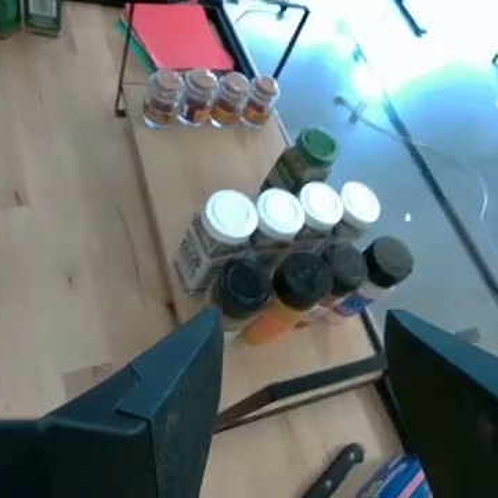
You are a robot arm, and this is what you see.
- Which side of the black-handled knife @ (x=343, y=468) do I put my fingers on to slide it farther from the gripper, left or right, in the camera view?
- left
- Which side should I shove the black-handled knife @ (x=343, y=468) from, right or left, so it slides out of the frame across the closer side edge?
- left
